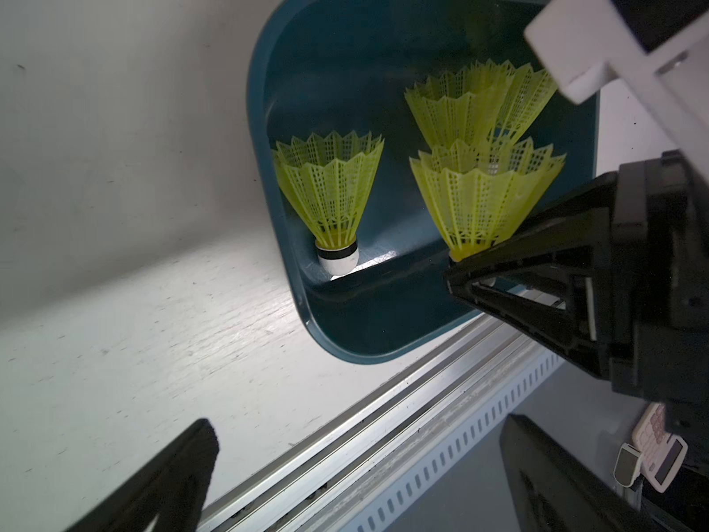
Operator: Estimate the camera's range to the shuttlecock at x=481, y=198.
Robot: 0.139 m
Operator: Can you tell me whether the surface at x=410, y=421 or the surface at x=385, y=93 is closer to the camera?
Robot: The surface at x=385, y=93
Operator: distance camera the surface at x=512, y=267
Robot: 0.133 m
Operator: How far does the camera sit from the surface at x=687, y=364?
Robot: 0.086 m
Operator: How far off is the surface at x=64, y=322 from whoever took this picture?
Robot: 0.150 m
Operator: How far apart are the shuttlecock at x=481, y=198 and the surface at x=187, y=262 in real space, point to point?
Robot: 0.158 m
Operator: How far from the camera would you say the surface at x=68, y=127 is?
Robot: 0.137 m
